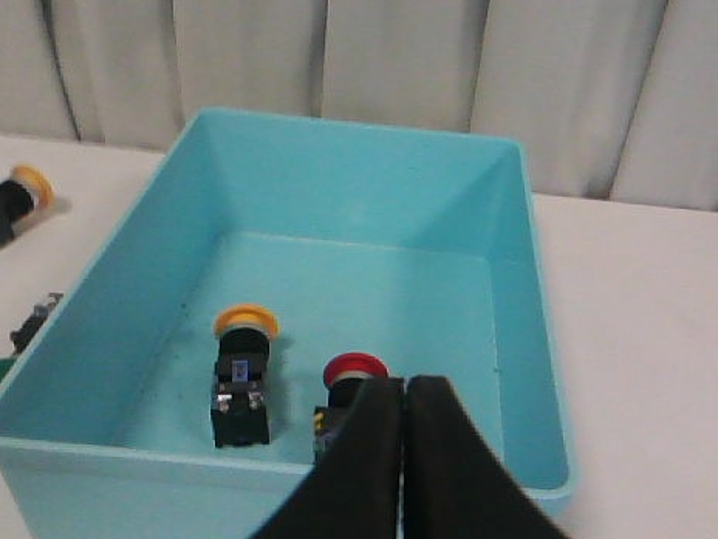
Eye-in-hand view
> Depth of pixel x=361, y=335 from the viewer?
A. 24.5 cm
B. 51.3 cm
B
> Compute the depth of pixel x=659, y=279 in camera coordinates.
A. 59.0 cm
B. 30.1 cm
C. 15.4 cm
A
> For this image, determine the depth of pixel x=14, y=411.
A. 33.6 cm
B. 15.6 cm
A
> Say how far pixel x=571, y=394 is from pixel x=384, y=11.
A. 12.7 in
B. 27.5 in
A
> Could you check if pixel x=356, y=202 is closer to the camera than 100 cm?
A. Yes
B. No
A
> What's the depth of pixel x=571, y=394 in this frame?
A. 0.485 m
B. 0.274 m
A
